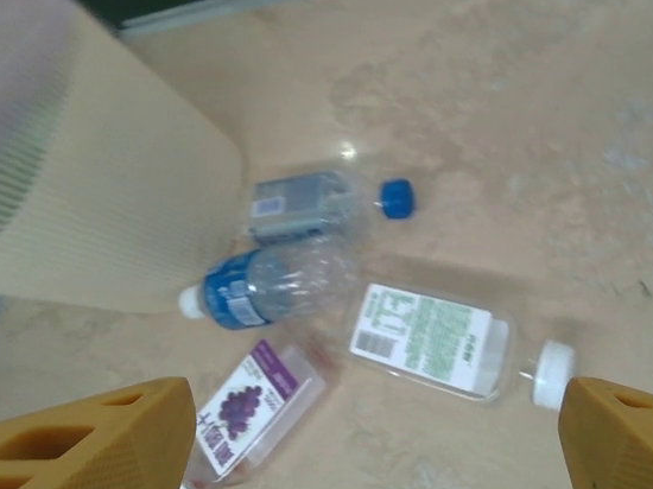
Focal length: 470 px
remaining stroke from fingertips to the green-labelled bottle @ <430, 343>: 178 millimetres
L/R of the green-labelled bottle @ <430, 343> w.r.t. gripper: right
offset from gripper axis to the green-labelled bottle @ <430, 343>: right: 35 millimetres, then down: 136 millimetres
